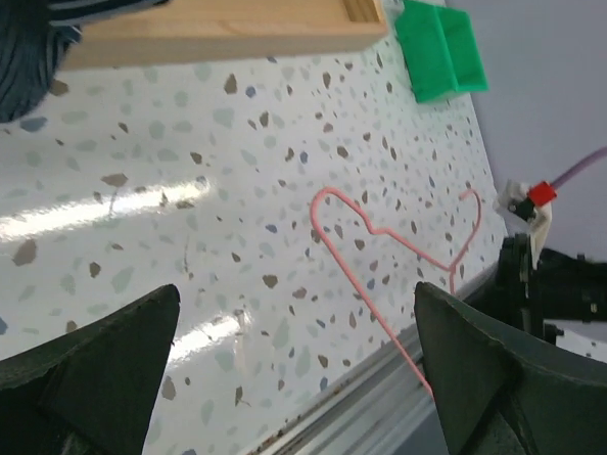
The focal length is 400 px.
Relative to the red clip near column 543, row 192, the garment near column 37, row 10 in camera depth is closer.
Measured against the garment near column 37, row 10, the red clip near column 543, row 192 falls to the right in the image.
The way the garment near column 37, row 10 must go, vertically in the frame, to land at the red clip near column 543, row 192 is down.
